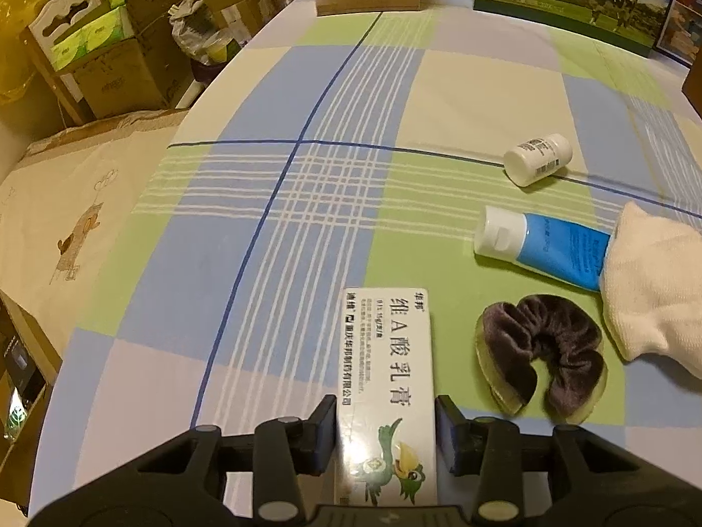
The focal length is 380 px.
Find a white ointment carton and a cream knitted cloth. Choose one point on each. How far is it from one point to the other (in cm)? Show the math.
White ointment carton: at (386, 381), depth ≈ 14.5 cm
Cream knitted cloth: at (666, 285), depth ≈ 15.8 cm
Gap in the image plane ≈ 15.2 cm
Depth gap = 15.8 - 14.5 = 1.3 cm
Distance = √(gap in the image plane² + depth gap²) = √(15.2² + 1.3²) = 15.3 cm
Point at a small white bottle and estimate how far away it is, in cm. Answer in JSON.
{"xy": [538, 157], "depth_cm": 21.8}
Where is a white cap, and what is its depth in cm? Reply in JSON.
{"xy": [502, 234], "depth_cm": 18.8}
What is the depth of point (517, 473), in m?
0.069
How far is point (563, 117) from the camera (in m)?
0.272
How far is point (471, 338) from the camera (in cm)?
18.8
